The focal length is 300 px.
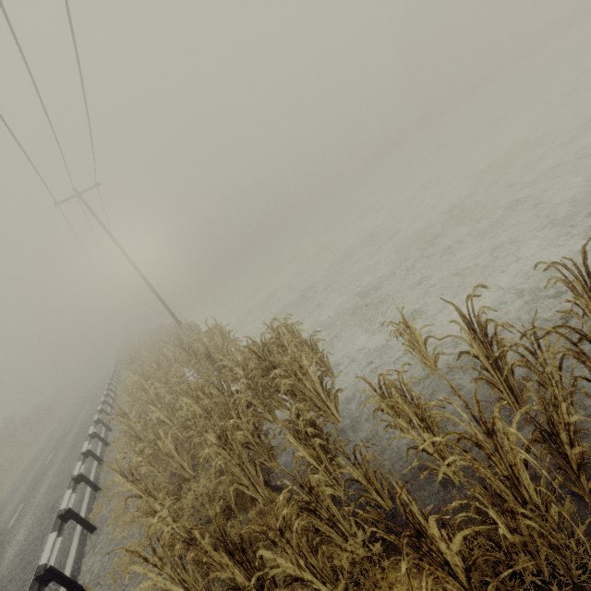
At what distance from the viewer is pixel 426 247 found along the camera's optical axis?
33.7 feet

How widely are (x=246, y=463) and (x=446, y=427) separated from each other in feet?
10.8

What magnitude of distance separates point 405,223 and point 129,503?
14.6 meters

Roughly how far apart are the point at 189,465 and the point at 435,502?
5.52 meters

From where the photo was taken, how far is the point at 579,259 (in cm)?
558

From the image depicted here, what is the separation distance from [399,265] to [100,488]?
12255 mm

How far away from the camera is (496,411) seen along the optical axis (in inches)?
96.3

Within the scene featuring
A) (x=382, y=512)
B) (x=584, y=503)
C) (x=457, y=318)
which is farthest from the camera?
(x=457, y=318)

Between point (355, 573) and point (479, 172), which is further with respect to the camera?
point (479, 172)

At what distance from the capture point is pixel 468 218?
10.1 metres

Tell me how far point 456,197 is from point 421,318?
8.43m

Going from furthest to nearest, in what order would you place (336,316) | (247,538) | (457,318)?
(336,316), (457,318), (247,538)

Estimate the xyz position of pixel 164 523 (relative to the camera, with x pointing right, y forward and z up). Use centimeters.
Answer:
(-218, 494, -380)

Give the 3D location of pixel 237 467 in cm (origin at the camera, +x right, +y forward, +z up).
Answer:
(-100, 511, -298)

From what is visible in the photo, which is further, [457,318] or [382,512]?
[457,318]

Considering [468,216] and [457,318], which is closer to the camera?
[457,318]

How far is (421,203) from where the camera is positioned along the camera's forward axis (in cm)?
1530

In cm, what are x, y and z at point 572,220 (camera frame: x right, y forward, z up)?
(622, 662, 169)

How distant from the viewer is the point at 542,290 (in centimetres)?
549
